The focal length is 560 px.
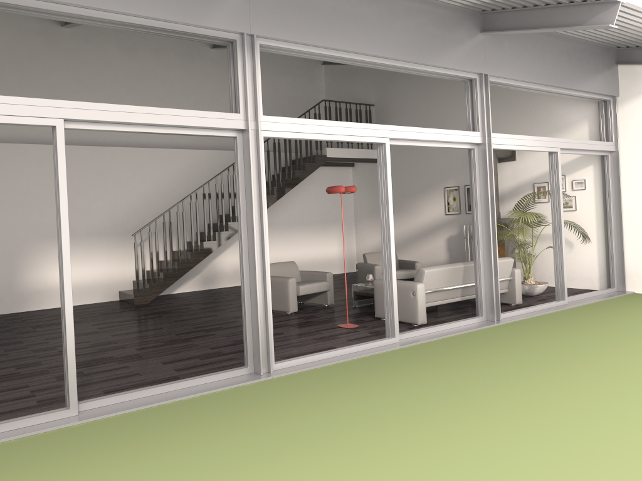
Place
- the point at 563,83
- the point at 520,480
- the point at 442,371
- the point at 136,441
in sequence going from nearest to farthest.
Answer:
the point at 520,480 → the point at 136,441 → the point at 442,371 → the point at 563,83

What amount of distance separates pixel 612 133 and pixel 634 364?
5015 millimetres

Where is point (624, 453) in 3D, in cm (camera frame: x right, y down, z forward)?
(168, 130, 308)

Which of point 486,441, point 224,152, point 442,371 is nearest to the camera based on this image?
point 486,441

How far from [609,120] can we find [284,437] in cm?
758

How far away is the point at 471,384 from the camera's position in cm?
444

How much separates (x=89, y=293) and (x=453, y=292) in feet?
22.8

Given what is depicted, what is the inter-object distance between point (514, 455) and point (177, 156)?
9.77m

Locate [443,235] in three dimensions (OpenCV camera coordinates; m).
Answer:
(2.60, 0.36, 11.79)

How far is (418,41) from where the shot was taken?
6178mm

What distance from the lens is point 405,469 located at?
9.90 feet

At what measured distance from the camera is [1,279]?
971 cm

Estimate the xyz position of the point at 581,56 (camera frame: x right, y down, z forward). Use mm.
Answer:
(3792, -2375, 8087)

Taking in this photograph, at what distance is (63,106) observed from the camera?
4109mm

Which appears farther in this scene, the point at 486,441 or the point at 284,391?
the point at 284,391

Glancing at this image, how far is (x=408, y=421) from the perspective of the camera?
3.72 metres

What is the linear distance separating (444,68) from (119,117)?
3.83 meters

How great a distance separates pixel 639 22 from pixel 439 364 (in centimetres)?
470

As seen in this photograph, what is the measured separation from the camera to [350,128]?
18.6ft

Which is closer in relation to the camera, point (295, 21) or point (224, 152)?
point (295, 21)

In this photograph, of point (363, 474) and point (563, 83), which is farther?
point (563, 83)

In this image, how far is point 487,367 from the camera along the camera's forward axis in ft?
16.1

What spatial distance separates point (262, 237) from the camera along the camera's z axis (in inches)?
198
